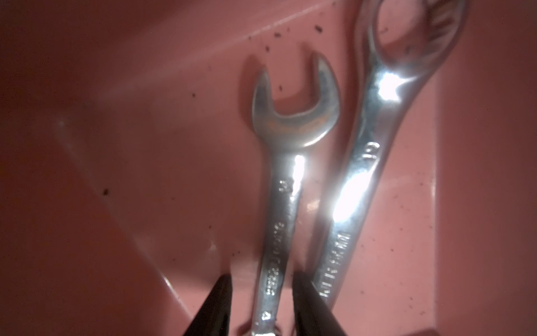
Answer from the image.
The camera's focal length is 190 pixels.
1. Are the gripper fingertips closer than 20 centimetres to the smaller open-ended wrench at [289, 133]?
Yep
